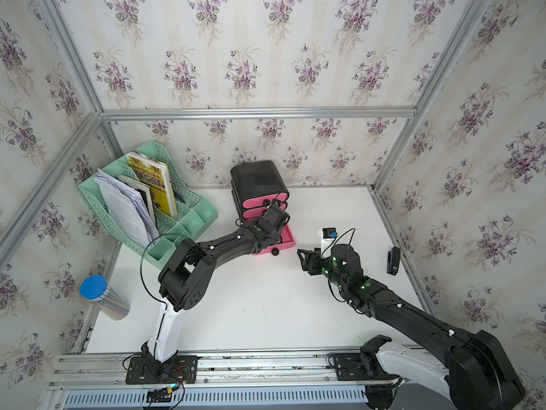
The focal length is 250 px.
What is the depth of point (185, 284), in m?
0.53
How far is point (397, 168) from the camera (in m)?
1.14
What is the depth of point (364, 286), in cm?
62.6
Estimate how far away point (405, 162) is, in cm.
107.4
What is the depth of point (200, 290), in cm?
52.9
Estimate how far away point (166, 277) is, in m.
0.55
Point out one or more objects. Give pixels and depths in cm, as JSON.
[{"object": "yellow book", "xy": [152, 172], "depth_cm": 94.1}, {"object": "black stapler", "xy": [393, 260], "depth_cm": 94.7}, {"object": "white paper stack", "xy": [140, 228], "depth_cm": 88.2}]
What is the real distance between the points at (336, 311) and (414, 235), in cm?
47.6
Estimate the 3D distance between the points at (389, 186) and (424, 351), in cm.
86.8
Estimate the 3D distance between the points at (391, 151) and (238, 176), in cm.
68.3
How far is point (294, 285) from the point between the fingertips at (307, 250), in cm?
15.7
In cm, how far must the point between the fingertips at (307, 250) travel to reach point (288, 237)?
17.7
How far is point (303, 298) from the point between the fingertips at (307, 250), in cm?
17.7
